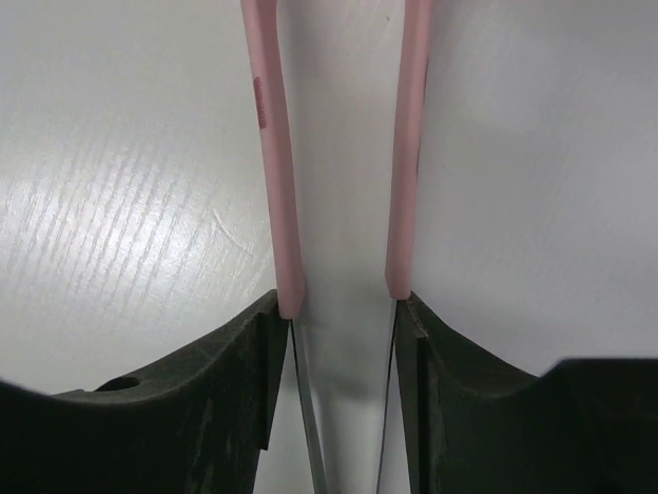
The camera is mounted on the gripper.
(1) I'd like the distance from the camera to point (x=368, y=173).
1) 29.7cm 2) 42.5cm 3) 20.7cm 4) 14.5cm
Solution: 4
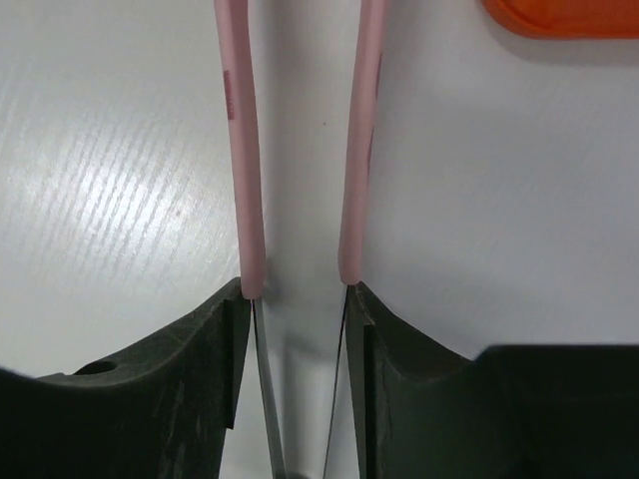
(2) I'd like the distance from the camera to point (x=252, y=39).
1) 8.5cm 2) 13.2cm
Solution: 2
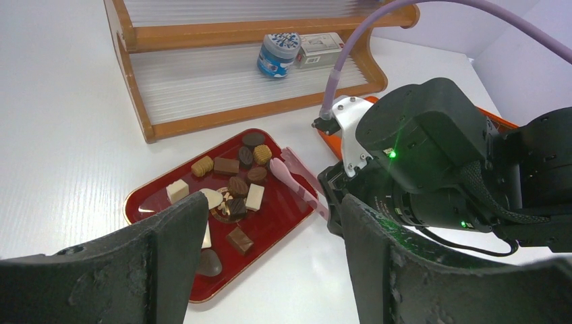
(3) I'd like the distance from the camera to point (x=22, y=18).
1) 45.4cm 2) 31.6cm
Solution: 1
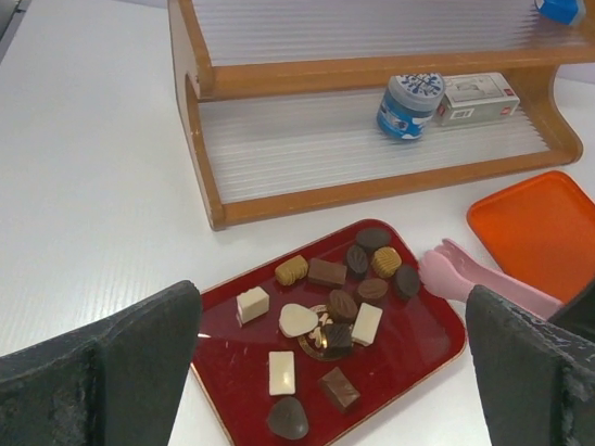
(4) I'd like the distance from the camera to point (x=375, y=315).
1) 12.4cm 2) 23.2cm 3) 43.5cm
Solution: 3
